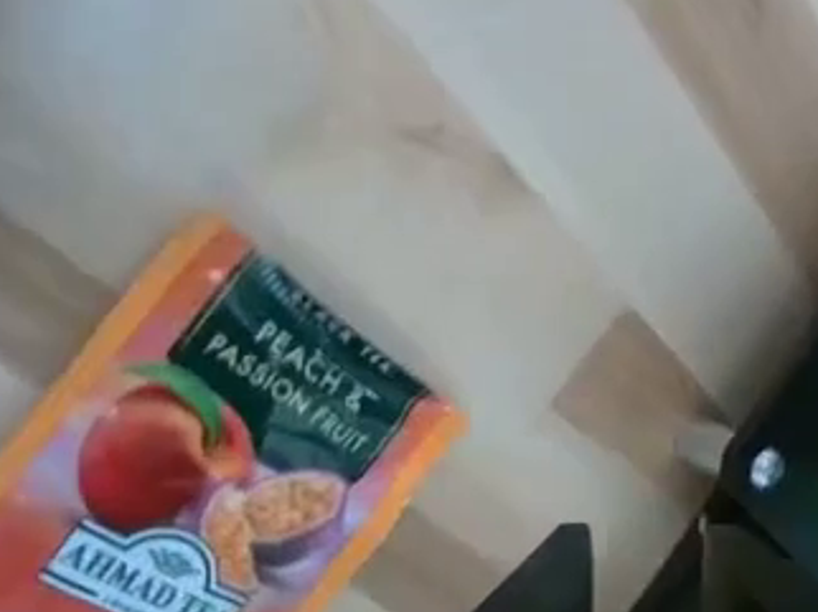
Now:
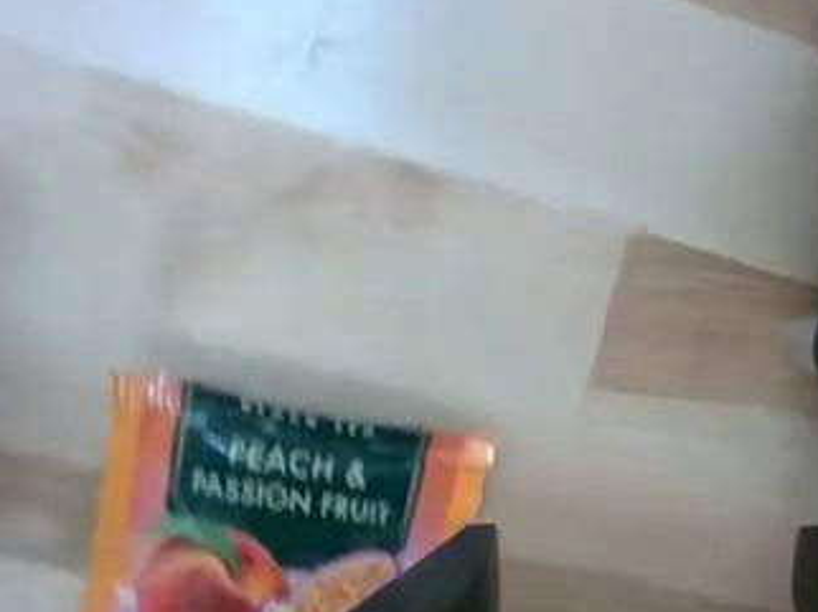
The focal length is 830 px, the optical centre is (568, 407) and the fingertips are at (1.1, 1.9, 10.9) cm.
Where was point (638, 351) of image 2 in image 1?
[591, 396]
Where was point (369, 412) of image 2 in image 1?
[385, 349]
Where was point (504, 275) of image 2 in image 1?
[532, 290]
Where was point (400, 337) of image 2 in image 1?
[433, 297]
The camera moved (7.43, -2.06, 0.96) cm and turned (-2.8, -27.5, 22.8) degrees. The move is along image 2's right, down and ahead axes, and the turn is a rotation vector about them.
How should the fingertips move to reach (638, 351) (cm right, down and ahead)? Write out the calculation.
In image 1: (591, 396)
Lens distortion: small
Without the rotation = (591, 396) rotated by (2.8, 27.5, -22.8) degrees = (1002, 255)
Shift in x = 1002 - 638 = 364 px
Pixels from centre = 1002 - 568 = 434 px
Depth = (focal length × move right - pixels from centre × move ahead) / shift = (830 × 7.43 - 434 × 0.96) / 364 = (6166.9 - 416.64) / 364 = 5750.26 / 364 = 15.8 cm
Right of the camera = (x - centre x) × depth / focal length = (638 - 568) × 15.8 / 830 = 1.3 cm
Down from the camera = (y - centre y) × depth / focal length = (351 - 407) × 15.8 / 830 = -1.1 cm
Offset = (right, down, depth) - fingertips = (1.3, -1.1, 15.8) - (1.1, 1.9, 10.9) = (0.2, -3.0, 4.9) cm
If I closed now, would that point be between the fingertips? no
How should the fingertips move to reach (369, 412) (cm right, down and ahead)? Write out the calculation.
In image 1: (385, 349)
Lens distortion: small
Without the rotation = (385, 349) rotated by (2.8, 27.5, -22.8) degrees = (764, 304)
Shift in x = 764 - 369 = 395 px
Pixels from centre = 764 - 568 = 196 px
Depth = (focal length × move right - pixels from centre × move ahead) / shift = (830 × 7.43 - 196 × 0.96) / 395 = (6166.9 - 188.16) / 395 = 5978.74 / 395 = 15.1 cm
Right of the camera = (x - centre x) × depth / focal length = (369 - 568) × 15.1 / 830 = -3.6 cm
Down from the camera = (y - centre y) × depth / focal length = (412 - 407) × 15.1 / 830 = 0.1 cm
Offset = (right, down, depth) - fingertips = (-3.6, 0.1, 15.1) - (1.1, 1.9, 10.9) = (-4.7, -1.8, 4.2) cm
If I closed now, would that point be between the fingertips? no
